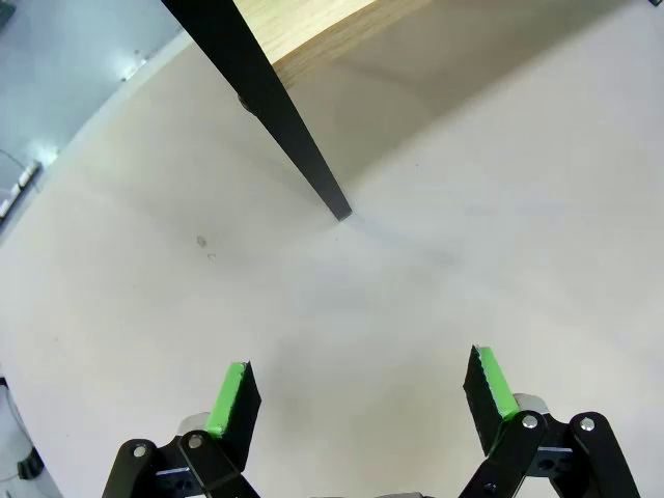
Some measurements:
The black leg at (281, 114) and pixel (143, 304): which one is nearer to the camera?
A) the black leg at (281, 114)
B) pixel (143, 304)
A)
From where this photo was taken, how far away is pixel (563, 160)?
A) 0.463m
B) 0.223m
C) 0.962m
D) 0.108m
B)
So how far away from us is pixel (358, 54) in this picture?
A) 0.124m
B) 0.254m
B)
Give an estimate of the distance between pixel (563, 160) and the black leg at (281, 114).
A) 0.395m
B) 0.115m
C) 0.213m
C)
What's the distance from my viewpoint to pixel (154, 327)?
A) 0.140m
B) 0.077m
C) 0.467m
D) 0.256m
D)
